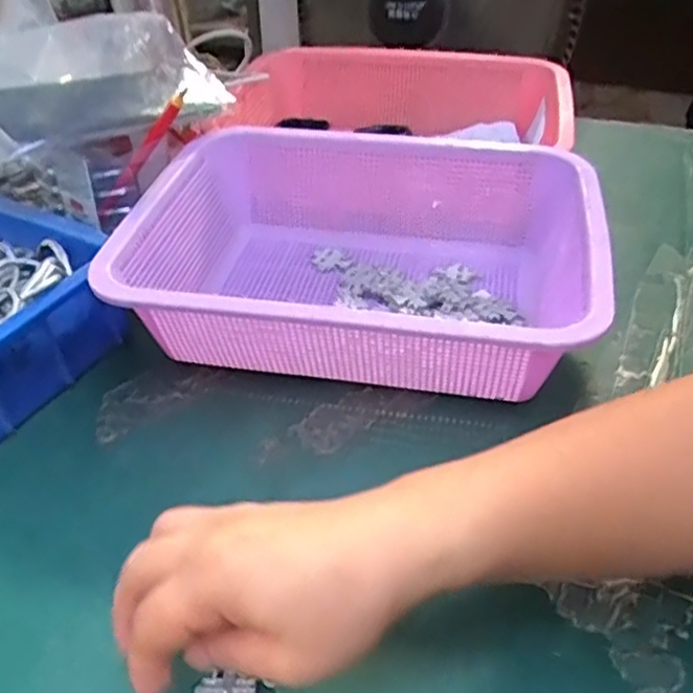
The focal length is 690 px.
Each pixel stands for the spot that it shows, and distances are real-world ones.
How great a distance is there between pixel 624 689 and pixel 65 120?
1.506 feet

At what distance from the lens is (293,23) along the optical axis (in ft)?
2.224

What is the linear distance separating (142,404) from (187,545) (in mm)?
186

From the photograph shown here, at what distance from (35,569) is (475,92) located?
0.564 metres

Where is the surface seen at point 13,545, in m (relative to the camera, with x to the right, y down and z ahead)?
(-0.173, 0.103, 0.355)

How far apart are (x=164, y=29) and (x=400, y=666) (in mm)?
490

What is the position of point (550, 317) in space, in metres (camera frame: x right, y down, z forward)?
(0.127, -0.018, 0.429)

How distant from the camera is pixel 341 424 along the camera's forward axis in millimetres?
419

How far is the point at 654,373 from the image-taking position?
449 mm

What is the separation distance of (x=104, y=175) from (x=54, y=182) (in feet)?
0.144

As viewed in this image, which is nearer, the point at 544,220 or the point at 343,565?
the point at 343,565

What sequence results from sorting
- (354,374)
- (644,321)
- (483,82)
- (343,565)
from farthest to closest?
1. (483,82)
2. (644,321)
3. (354,374)
4. (343,565)

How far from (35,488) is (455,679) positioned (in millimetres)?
246

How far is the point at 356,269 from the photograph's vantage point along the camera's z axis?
0.513 m

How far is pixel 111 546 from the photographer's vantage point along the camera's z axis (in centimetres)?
35.6

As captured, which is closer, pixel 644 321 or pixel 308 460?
pixel 308 460

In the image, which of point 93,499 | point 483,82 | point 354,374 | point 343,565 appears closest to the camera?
point 343,565

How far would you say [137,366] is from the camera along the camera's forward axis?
464 mm

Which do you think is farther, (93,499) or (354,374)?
(354,374)

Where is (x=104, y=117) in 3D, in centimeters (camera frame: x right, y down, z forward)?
(-16.3, -15.4, 46.2)

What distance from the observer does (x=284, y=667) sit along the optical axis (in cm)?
24.2

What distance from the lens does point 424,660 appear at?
0.309 meters

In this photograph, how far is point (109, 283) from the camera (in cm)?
39.4
